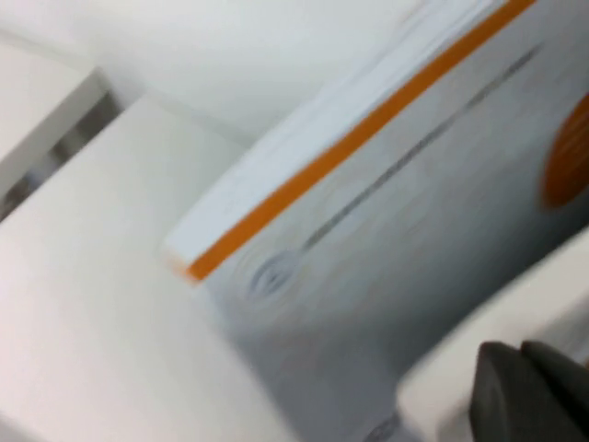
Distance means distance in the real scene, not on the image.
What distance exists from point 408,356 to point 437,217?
0.065 meters

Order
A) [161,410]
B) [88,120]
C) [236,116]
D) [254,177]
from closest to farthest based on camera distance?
1. [254,177]
2. [161,410]
3. [236,116]
4. [88,120]

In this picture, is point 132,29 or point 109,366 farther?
point 132,29

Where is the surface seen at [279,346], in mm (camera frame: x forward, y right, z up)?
(179, -4, -36)

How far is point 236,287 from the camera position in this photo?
0.156 metres

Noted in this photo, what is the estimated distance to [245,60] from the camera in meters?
0.462

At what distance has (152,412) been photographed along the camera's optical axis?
1.384ft

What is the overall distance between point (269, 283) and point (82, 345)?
0.358 metres

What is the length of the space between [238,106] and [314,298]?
37.4 centimetres

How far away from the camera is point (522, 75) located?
20.1 cm

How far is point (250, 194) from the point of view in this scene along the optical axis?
0.504ft

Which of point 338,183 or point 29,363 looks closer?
point 338,183

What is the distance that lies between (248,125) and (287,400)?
38.7 cm

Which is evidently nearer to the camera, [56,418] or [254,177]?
[254,177]

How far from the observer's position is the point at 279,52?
425 millimetres

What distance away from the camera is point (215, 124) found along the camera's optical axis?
58.6 centimetres

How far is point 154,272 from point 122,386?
10.2cm

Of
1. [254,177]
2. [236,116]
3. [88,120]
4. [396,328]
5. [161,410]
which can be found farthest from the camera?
[88,120]

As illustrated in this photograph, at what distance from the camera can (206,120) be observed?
0.594 meters

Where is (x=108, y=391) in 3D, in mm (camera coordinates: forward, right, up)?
(440, -144, -124)

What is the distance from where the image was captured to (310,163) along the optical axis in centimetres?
15.7

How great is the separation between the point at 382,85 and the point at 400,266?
7.0cm

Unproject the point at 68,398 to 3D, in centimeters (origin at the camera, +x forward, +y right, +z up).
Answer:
(44.4, -17.7, -13.0)
